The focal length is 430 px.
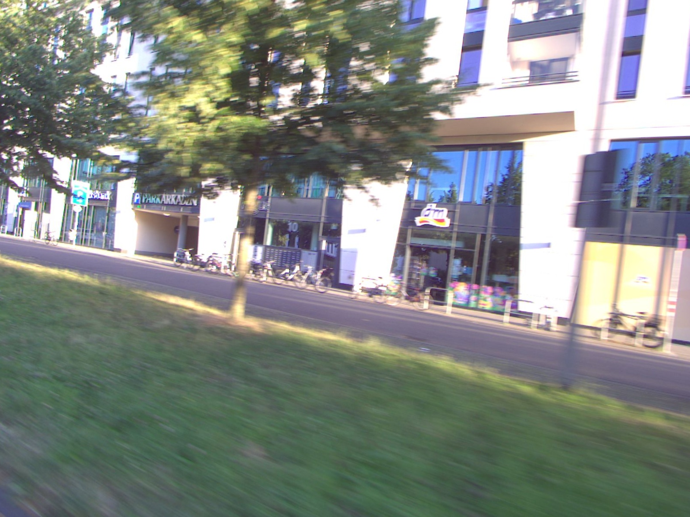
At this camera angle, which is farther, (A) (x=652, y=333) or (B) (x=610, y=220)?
(A) (x=652, y=333)

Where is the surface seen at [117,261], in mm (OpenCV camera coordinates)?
(-12234, 157, 22420)

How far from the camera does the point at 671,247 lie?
50.0 feet

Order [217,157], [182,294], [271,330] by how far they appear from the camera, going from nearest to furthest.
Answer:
[217,157] → [271,330] → [182,294]

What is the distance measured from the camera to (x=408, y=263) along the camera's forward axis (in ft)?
65.6

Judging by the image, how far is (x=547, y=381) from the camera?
6.27 metres

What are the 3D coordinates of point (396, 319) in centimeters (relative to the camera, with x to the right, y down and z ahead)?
(153, 177, 1272)

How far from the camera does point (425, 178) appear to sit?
7.83 metres

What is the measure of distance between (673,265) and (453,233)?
7970mm

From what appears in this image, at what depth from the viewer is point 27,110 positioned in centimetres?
1206

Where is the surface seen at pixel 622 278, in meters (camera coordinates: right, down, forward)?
(10.08, 0.72, 15.82)

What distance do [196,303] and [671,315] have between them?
1290 cm

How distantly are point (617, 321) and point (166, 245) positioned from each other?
30.8 meters

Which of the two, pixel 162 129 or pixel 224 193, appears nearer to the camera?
pixel 162 129

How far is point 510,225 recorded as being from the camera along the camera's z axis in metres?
17.8

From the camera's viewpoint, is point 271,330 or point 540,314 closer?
point 271,330

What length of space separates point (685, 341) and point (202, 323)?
16.1 meters

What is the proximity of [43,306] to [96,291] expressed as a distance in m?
2.01

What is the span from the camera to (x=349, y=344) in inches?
269

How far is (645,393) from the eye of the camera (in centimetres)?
690

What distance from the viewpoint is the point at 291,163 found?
22.3 ft

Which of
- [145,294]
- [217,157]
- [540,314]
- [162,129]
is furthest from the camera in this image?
[540,314]

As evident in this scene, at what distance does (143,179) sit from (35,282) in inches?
208
